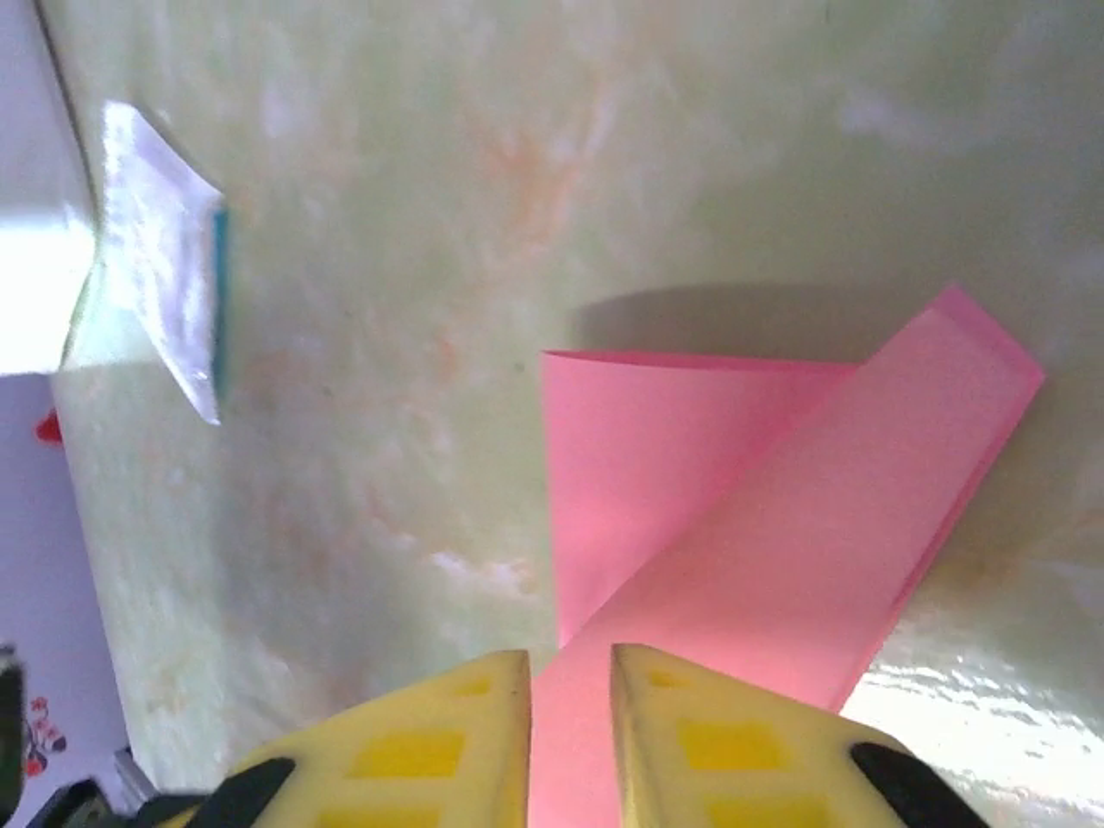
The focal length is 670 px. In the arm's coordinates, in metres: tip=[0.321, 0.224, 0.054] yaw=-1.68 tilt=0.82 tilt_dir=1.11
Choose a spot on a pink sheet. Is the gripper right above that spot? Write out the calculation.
Pink sheet: pixel (849, 475)
Going straight down, the gripper lands at: (707, 597)
Offset right in the picture ≈ 0.021 m
Offset up in the picture ≈ 0.025 m
Picture right, in the arm's axes = (cos(yaw), sin(yaw)) = (cos(-1.68), sin(-1.68)) = (-0.109, -0.994)
Picture up, in the arm's axes = (-sin(yaw), cos(yaw)) = (0.994, -0.109)
Move = offset right · picture right + offset up · picture up = 0.021 · (-0.109, -0.994) + 0.025 · (0.994, -0.109) = (0.023, -0.024) m
New position = tip + move = (0.321, 0.224) + (0.023, -0.024) = (0.344, 0.200) m
Length of the move = √(0.023² + (-0.024)²) = 0.033 m
Lined up (within 0.02 m)? 0.033 ≥ 0.02, so no
